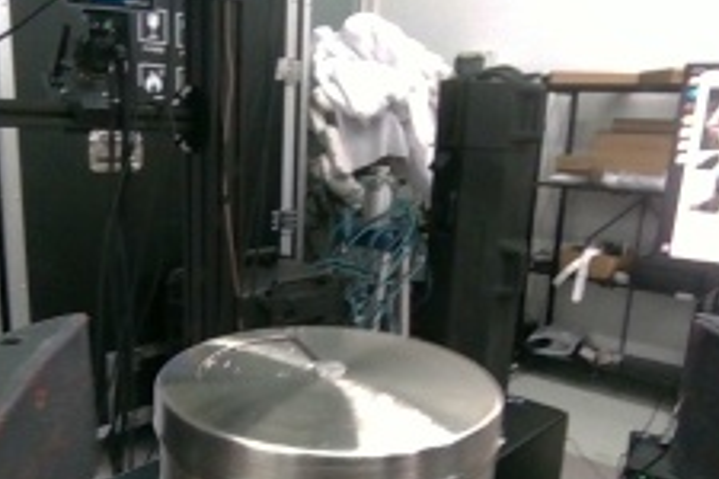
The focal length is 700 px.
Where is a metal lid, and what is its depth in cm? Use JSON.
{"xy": [327, 426], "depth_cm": 8.7}
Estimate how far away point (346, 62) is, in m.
2.598
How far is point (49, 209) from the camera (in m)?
1.768
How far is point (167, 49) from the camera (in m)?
1.924
